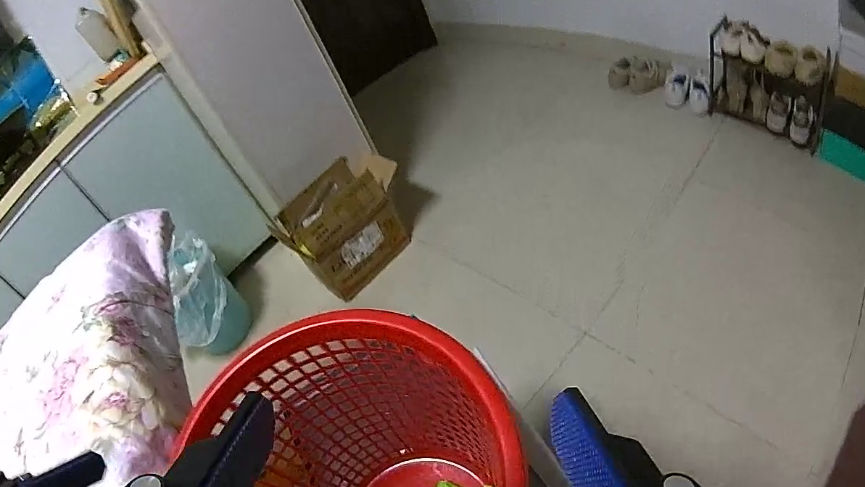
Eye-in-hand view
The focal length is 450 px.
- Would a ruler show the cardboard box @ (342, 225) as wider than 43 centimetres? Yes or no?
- No
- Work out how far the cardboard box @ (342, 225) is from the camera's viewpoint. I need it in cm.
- Around 109.6 centimetres.
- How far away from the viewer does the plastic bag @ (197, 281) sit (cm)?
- The camera is 108.8 centimetres from the plastic bag @ (197, 281).
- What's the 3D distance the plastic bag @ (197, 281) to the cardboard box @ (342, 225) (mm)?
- The distance is about 419 millimetres.
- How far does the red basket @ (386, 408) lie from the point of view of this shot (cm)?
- The red basket @ (386, 408) sits about 31.1 centimetres away.
